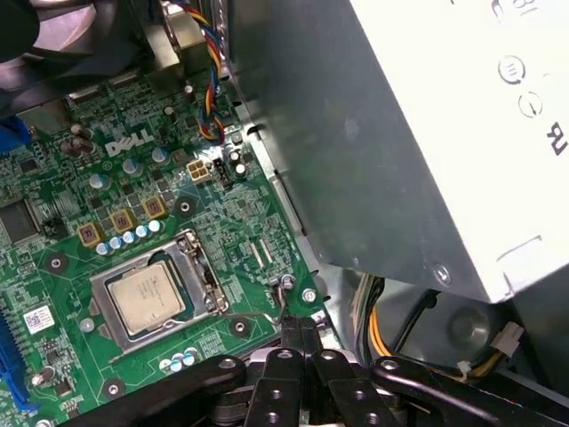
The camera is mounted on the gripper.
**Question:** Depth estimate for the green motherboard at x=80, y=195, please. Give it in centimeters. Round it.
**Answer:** 19

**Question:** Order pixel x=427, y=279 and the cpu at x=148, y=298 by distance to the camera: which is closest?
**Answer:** pixel x=427, y=279

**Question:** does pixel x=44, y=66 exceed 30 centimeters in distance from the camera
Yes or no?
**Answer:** No.

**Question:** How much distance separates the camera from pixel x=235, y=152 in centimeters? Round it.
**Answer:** 20

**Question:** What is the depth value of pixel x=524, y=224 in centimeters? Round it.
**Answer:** 7

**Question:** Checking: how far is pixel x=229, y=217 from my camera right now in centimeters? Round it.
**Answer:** 20

